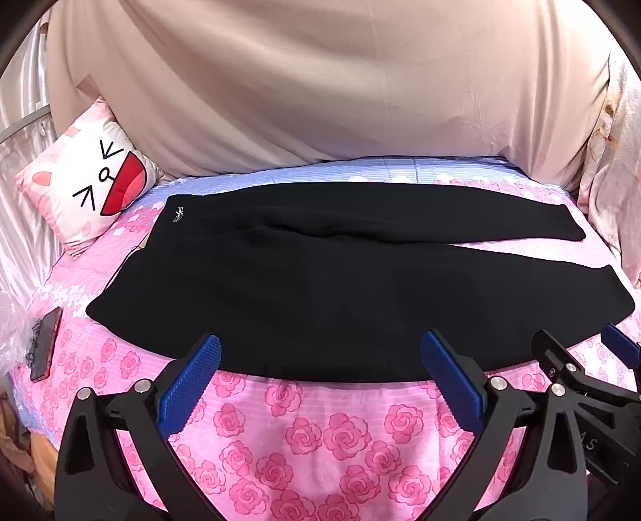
pixel of the small white logo: (178, 213)
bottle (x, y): not in view
nearest pick (the surface at (121, 185), the surface at (209, 256)): the surface at (209, 256)
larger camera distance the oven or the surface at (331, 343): not in view
beige cloth position in the image: (320, 88)
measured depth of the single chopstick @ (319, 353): no single chopstick in view
pink rose bedsheet position in the image: (304, 437)
